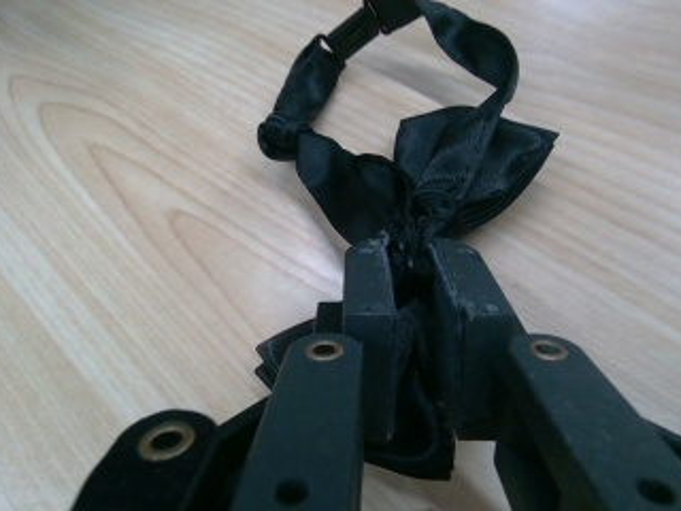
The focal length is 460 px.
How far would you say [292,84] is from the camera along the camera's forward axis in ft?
0.494

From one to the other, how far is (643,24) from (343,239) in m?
0.143

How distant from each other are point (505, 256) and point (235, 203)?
0.082 meters

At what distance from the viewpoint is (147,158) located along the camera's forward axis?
0.161 m

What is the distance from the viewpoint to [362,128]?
0.504 ft

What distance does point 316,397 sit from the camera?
0.061 metres

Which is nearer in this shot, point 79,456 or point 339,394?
point 339,394

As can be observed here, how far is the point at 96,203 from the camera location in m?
0.154

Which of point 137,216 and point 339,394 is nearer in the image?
point 339,394

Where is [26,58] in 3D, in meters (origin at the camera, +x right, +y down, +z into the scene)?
(-0.135, -0.085, 0.208)

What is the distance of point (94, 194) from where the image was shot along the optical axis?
15.6 centimetres

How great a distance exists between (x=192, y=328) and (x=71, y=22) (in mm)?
179

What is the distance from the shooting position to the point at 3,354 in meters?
0.129

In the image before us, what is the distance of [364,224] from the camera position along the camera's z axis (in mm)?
108

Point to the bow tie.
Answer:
(422, 169)

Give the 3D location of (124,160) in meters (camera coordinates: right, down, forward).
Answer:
(-0.073, -0.032, 0.163)

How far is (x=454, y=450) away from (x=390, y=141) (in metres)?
0.099

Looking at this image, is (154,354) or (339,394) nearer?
(339,394)
